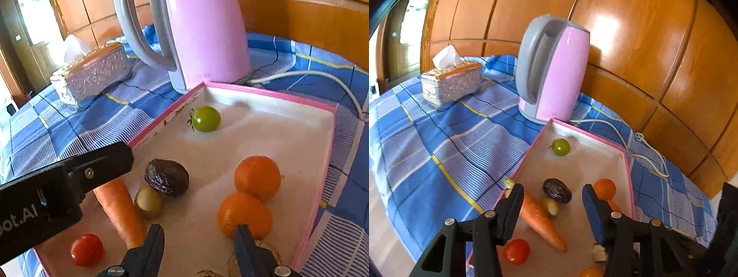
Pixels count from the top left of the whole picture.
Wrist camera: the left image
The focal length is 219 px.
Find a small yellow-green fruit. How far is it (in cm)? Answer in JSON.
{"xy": [149, 202], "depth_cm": 17.3}
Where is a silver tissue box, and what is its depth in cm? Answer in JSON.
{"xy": [89, 74], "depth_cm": 38.1}
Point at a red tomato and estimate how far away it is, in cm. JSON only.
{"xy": [86, 250], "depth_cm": 14.9}
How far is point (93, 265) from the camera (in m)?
0.157
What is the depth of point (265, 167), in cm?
16.1
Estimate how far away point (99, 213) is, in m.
0.191
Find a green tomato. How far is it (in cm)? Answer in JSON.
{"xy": [206, 117], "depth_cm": 23.7}
